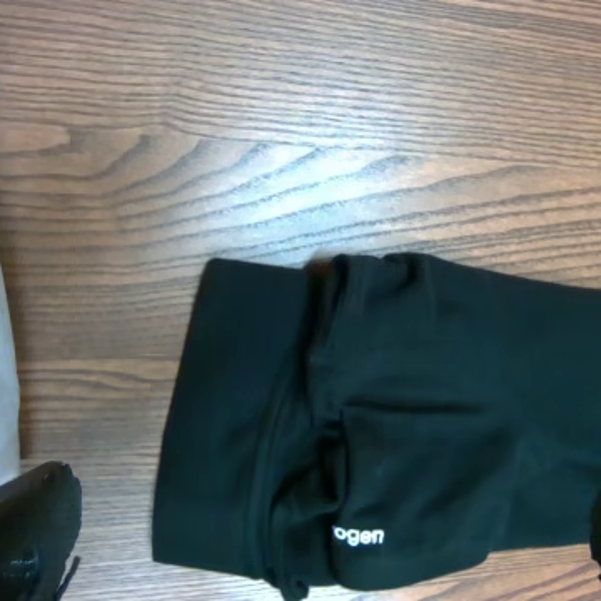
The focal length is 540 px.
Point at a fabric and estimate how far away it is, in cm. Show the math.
Location: (421, 394)
Edges: (500, 274), (510, 548)
Size in pixels = √((510 − 500)² + (548 − 274)²) = 274 px
Physical size ≈ 18.7 cm
Distance = focal length × physical size / size in pixels = 540 × 18.7 / 274 = 36.9 cm
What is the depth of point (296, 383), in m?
0.317
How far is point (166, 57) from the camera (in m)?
0.286
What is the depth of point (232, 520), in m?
0.313
